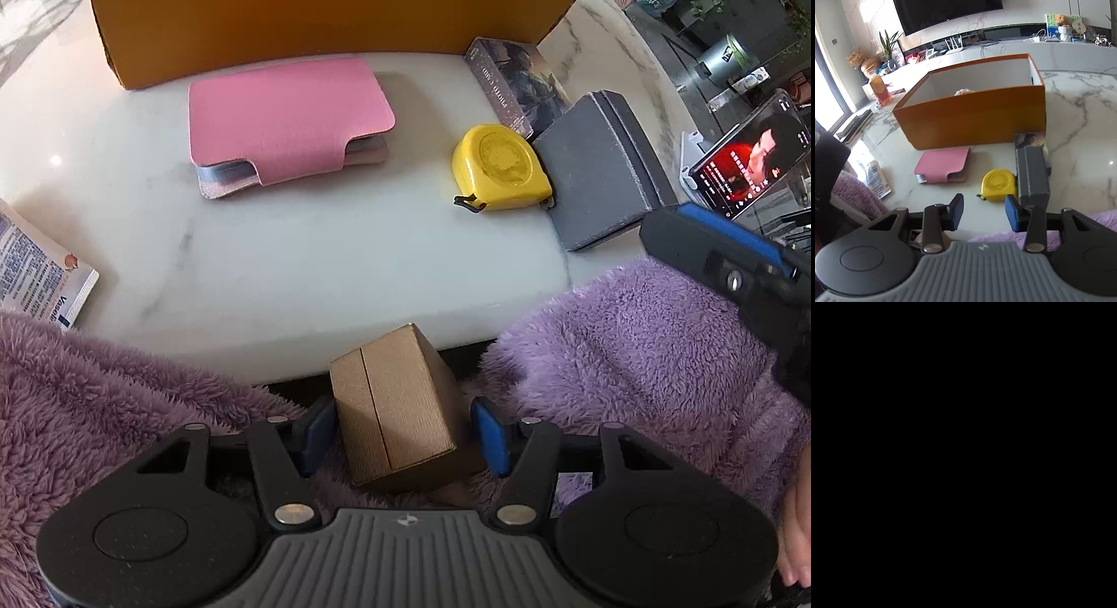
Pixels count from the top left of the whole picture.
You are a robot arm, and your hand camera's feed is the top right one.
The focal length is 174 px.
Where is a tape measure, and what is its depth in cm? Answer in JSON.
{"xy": [999, 184], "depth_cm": 26.5}
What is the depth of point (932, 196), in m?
0.298
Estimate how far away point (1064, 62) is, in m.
1.482
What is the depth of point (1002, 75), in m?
0.455
